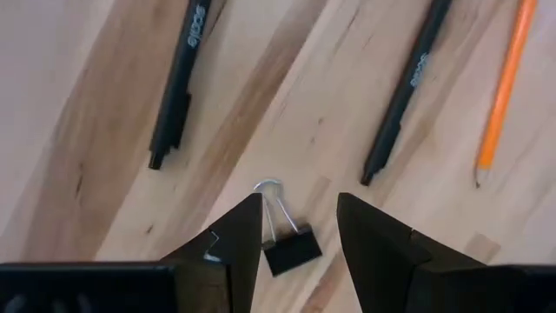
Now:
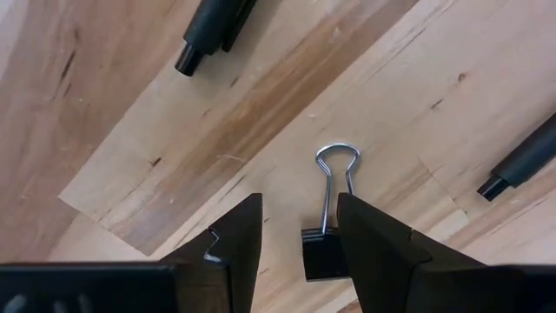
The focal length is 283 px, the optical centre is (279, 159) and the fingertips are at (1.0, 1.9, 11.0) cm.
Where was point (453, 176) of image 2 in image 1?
[343, 178]
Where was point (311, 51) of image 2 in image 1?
[227, 133]
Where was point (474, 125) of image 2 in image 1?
[341, 144]
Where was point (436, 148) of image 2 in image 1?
[325, 164]
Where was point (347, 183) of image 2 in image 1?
[279, 205]
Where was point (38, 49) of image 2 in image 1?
[59, 180]
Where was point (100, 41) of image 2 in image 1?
[97, 165]
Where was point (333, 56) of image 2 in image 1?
[241, 132]
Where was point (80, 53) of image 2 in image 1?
[85, 176]
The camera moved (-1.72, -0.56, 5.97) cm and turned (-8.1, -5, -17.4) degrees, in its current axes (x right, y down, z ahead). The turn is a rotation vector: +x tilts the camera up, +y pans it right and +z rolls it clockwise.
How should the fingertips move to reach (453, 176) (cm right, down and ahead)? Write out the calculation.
Same point in image 1: (343, 178)
Lens distortion: small
With the camera's turn undone = (343, 178) rotated by (8.1, 5, 17.4) degrees = (366, 161)
Parallax in x = 366 - 453 = -87 px
Pixels from centre = 366 - 279 = 87 px
Depth = (focal length · move right - pixels from centre · move ahead) / parallax = (283 · (-1.72) - 87 · 5.97) / (-87) = (-486.76 - 519.39) / (-87) = -1006.15 / (-87) = 11.6 cm
Right of the camera = (x - centre x) · depth / focal length = (453 - 279) · 11.6 / 283 = 7.1 cm
Down from the camera = (y - centre y) · depth / focal length = (176 - 159) · 11.6 / 283 = 0.7 cm
Offset = (right, down, depth) - fingertips = (7.1, 0.7, 11.6) - (1.0, 1.9, 11.0) = (6.1, -1.2, 0.6) cm
Between the fingers? no
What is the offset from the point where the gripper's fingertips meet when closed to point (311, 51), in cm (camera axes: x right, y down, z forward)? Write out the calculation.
Same point in image 1: (227, 133)
Lens distortion: small
With the camera's turn undone = (227, 133) rotated by (8.1, 5, 17.4) degrees = (267, 82)
Parallax in x = 267 - 311 = -44 px
Pixels from centre = 267 - 279 = -12 px
Depth = (focal length · move right - pixels from centre · move ahead) / parallax = (283 · (-1.72) - (-12) · 5.97) / (-44) = (-486.76 - (-71.64)) / (-44) = -415.12 / (-44) = 9.4 cm
Right of the camera = (x - centre x) · depth / focal length = (311 - 279) · 9.4 / 283 = 1.1 cm
Down from the camera = (y - centre y) · depth / focal length = (51 - 159) · 9.4 / 283 = -3.6 cm
Offset = (right, down, depth) - fingertips = (1.1, -3.6, 9.4) - (1.0, 1.9, 11.0) = (0.1, -5.5, -1.6) cm
Between the fingers? no
